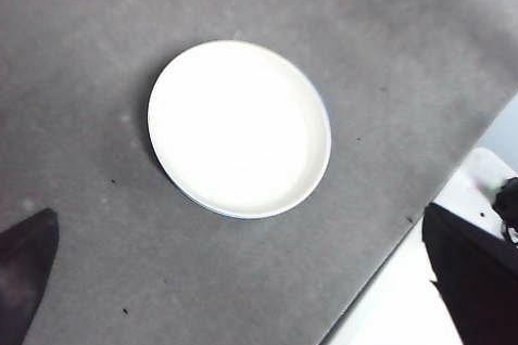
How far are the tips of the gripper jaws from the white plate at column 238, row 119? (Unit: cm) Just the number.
42.8
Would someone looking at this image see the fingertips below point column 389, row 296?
no
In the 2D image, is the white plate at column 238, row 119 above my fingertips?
yes
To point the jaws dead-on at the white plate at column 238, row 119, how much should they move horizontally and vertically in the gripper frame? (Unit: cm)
left by 0.6; down by 14.1
